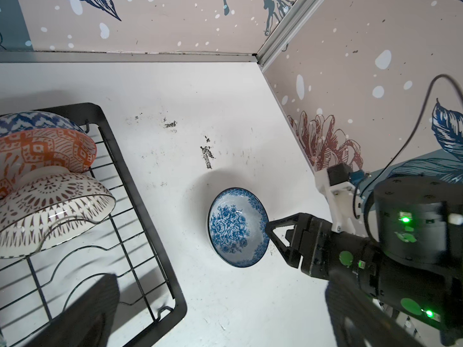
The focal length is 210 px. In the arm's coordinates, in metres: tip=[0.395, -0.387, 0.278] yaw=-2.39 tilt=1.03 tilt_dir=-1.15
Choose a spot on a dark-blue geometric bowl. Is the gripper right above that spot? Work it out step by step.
Dark-blue geometric bowl: pixel (23, 126)
Where the gripper would land: (130, 282)
Gap right in the picture ≈ -0.136 m
Gap up in the picture ≈ 0.126 m
Picture right, in the arm's axes = (cos(yaw), sin(yaw)) = (cos(-2.39), sin(-2.39)) = (-0.731, -0.683)
Picture up, in the arm's axes = (-sin(yaw), cos(yaw)) = (0.683, -0.731)
Move = gap right * picture right + gap up * picture up = -0.136 * (-0.731, -0.683) + 0.126 * (0.683, -0.731) = (0.185, 0.001) m
New position = tip + move = (0.395, -0.387) + (0.185, 0.001) = (0.580, -0.386) m
Length of the move = sqrt(0.185^2 + 0.001^2) = 0.185 m
Lined up (within 0.02 m)? 0.185 >= 0.02, so no
